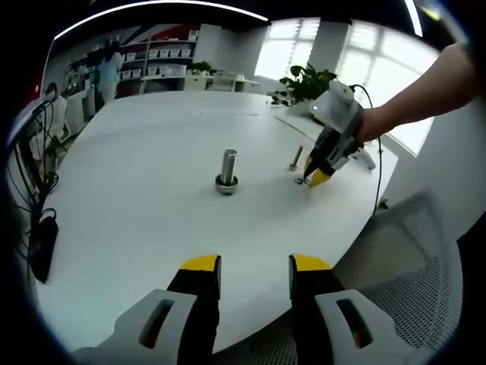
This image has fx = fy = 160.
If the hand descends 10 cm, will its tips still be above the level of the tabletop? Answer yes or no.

no

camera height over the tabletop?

17.9 cm

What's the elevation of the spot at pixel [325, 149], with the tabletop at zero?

7.9 cm

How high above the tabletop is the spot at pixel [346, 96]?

19.3 cm

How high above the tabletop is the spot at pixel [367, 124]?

16.8 cm

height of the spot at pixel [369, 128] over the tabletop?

16.3 cm

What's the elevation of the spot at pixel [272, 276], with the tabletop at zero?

0.0 cm

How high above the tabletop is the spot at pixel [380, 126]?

17.9 cm

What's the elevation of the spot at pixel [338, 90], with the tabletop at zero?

19.6 cm

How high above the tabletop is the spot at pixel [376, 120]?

18.4 cm

